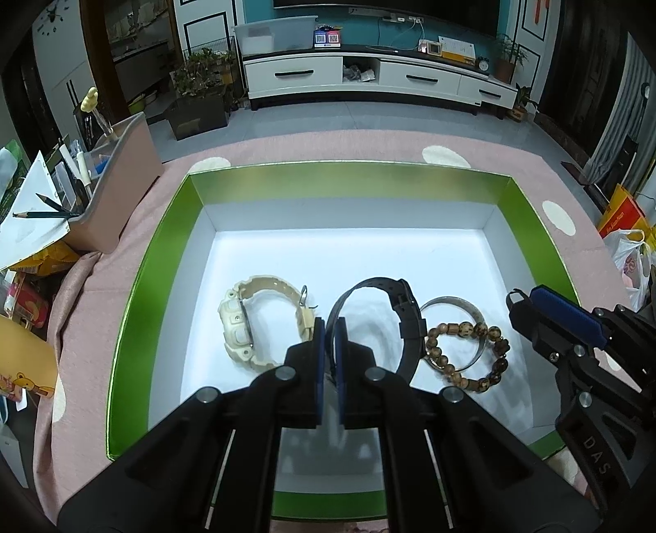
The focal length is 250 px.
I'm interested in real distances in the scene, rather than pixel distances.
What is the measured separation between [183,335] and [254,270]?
0.262ft

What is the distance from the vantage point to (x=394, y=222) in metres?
0.219

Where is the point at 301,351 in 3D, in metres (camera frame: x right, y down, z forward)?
(-0.011, 0.036, 0.095)

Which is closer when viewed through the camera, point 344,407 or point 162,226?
point 344,407

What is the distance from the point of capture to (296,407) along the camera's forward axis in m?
0.068

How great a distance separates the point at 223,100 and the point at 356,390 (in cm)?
162.5

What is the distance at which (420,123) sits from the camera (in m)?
1.314

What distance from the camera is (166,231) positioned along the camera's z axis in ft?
0.480

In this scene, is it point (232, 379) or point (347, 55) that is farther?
point (347, 55)

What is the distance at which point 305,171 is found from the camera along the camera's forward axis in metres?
0.175

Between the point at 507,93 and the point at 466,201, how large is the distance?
2.098 meters

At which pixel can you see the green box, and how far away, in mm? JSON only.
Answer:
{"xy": [348, 168], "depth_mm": 173}

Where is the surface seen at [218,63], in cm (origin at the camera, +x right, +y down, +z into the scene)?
(-71.8, -128.5, 115.6)

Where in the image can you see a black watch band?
[385,311]

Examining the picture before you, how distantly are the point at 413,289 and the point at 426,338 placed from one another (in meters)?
0.043

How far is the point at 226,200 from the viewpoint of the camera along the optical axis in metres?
0.194

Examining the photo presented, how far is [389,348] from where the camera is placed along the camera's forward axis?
166 mm

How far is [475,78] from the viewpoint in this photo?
1.217 metres

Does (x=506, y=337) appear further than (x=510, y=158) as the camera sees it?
No
